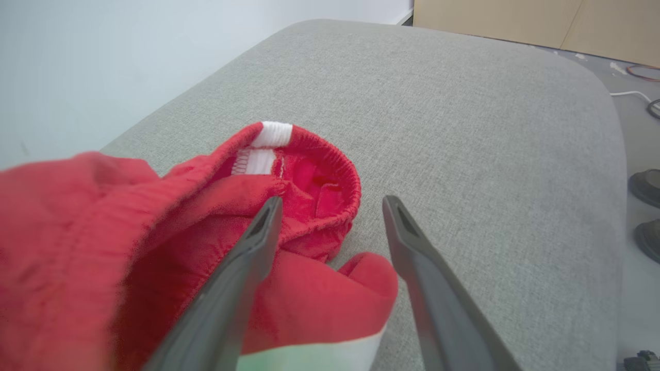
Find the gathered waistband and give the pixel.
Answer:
[355,187]

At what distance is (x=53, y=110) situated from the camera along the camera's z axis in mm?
342

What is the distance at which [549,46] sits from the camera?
0.84 m

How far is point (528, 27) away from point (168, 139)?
1196mm

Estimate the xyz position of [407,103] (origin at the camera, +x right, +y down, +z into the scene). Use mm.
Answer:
(75, -91, 241)

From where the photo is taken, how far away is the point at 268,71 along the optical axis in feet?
1.03

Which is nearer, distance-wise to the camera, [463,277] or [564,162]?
[463,277]

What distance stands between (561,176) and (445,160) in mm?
91

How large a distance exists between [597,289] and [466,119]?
15.5 cm

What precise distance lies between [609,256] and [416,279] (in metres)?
0.19

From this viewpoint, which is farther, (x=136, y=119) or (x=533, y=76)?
(x=136, y=119)

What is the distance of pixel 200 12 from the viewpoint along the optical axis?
450mm

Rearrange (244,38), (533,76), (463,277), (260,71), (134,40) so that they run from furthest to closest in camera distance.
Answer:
(244,38) → (134,40) → (260,71) → (533,76) → (463,277)

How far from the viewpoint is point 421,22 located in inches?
40.91

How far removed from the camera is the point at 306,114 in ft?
0.80

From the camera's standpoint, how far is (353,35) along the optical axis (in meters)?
0.36

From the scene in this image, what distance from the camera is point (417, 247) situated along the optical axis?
0.08 m

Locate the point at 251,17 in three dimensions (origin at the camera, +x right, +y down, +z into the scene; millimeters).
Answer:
(-172, -393, 531)
